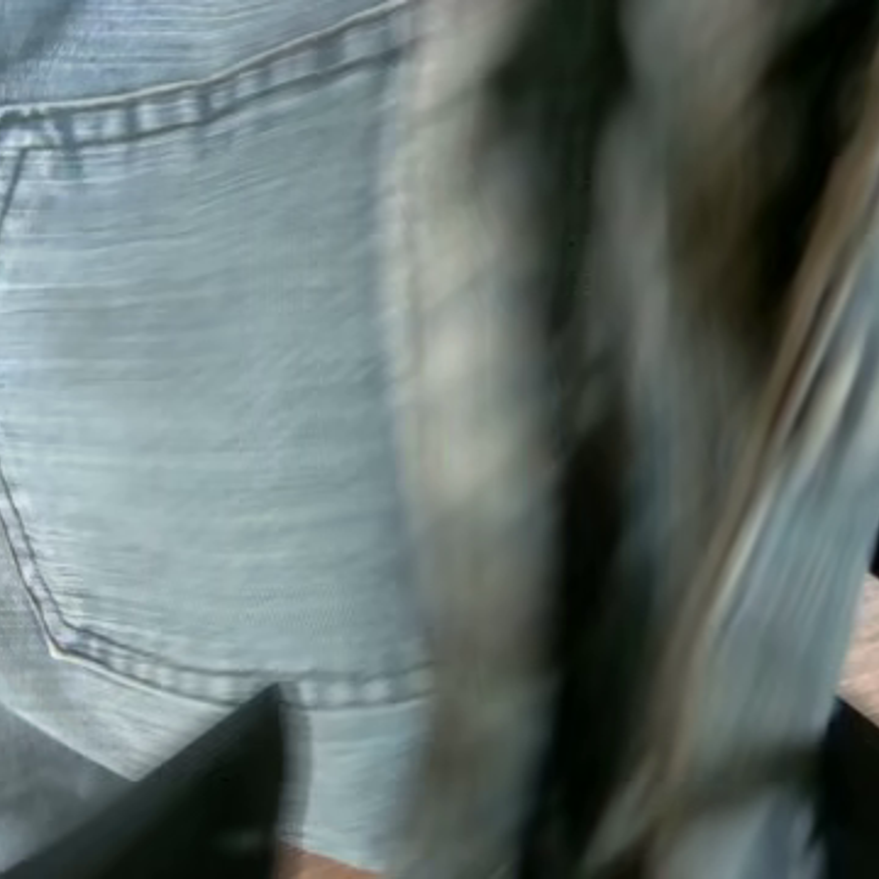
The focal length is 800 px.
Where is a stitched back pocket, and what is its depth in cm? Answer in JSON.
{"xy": [169, 365], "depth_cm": 19.8}
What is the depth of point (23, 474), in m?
0.19
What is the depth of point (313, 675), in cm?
22.2
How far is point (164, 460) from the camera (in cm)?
20.2
